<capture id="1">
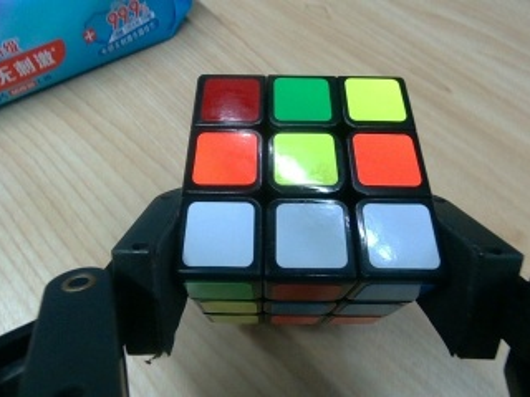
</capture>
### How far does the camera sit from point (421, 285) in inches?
2.6

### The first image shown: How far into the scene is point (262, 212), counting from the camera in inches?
2.7

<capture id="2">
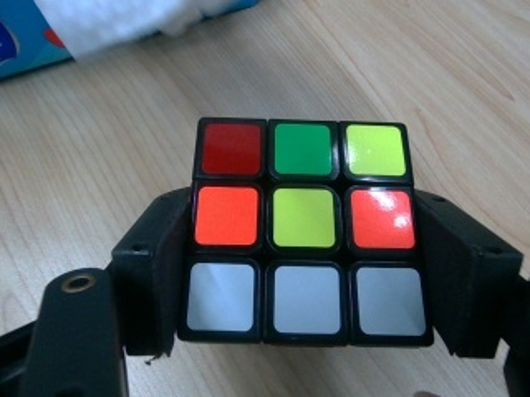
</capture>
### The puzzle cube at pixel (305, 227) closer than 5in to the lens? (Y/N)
Y

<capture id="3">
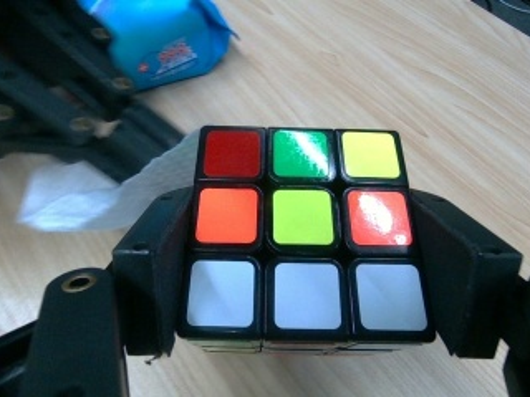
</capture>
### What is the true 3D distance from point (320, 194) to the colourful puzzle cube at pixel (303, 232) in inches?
0.4

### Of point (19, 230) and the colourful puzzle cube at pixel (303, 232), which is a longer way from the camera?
point (19, 230)

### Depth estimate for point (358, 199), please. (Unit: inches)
3.3

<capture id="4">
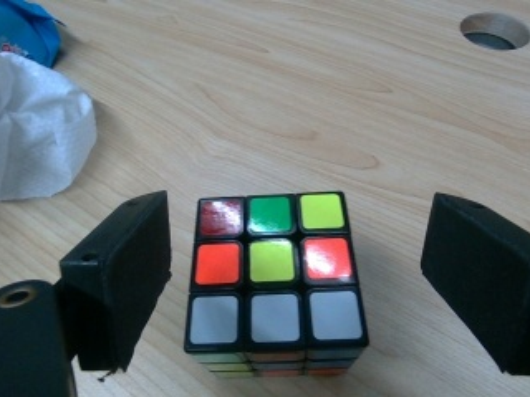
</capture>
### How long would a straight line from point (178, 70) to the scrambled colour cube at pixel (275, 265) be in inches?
8.1

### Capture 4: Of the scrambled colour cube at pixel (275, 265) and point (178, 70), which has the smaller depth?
scrambled colour cube at pixel (275, 265)

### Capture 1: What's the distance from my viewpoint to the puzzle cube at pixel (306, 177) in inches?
2.8

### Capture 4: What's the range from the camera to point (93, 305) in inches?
2.6

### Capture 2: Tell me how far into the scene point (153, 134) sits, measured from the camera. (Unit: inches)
7.5

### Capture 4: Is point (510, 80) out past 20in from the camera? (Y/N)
N

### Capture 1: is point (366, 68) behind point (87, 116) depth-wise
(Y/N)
Y

